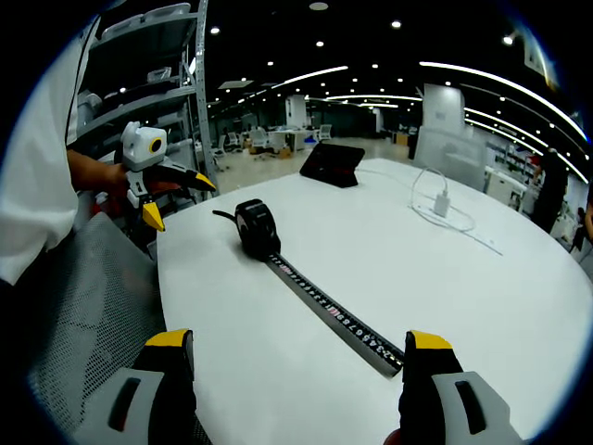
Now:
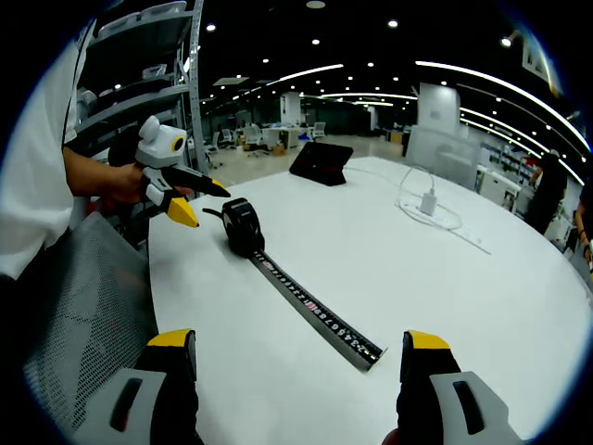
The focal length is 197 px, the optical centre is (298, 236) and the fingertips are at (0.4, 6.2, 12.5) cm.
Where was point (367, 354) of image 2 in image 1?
[393, 360]
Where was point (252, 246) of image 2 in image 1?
[267, 249]
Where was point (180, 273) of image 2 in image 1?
[189, 275]
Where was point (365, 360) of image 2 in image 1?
[391, 365]
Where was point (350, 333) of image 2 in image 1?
[375, 338]
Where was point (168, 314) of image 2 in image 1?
[177, 319]
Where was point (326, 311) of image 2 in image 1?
[350, 316]
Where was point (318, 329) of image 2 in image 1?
[339, 334]
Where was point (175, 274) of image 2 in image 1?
[184, 277]
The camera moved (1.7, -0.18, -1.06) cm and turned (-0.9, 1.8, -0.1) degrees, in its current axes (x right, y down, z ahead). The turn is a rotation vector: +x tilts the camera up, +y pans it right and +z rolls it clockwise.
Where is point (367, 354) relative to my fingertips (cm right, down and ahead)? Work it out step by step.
Same point in image 1: (393, 360)
Lens distortion: too large to triangulate
Estimated depth ≈ 16.3 cm
Right of the camera ≈ 6.9 cm
Down from the camera ≈ 11.9 cm
Offset = (right, down, depth) − fingertips = (6.9, 11.9, 16.3) − (0.4, 6.2, 12.5) = (6.5, 5.7, 3.8) cm
Between the fingers? no
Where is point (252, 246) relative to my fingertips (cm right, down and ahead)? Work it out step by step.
Same point in image 1: (267, 249)
Lens distortion: small
Without the rotation = (267, 249) rotated by (0.9, -1.8, 0.1) degrees = (261, 246)
Parallax in x = 261 − 252 = 9 px, too small to triangulate
Estimated depth ≈ 30.9 cm
Right of the camera ≈ -7.4 cm
Down from the camera ≈ 1.6 cm
Offset = (right, down, depth) − fingertips = (-7.4, 1.6, 30.9) − (0.4, 6.2, 12.5) = (-7.8, -4.6, 18.4) cm
Between the fingers? no
